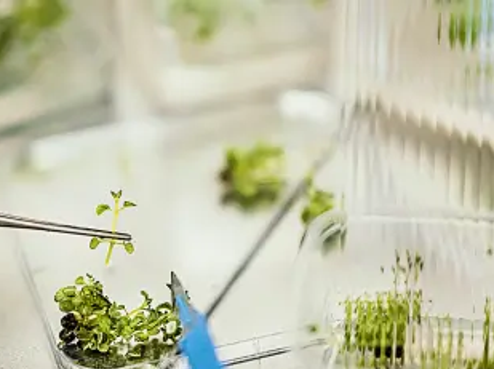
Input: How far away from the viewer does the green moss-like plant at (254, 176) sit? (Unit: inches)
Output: The depth is 30.7 inches.
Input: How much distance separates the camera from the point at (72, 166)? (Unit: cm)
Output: I'd estimate 77.8 centimetres.
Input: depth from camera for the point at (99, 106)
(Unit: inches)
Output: That's 32.4 inches.
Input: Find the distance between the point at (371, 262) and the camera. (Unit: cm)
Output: It's about 63.9 centimetres away.
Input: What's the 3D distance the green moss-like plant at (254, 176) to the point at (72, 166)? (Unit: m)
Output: Best guess: 0.103 metres.
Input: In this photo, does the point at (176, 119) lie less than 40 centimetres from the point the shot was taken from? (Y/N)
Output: N
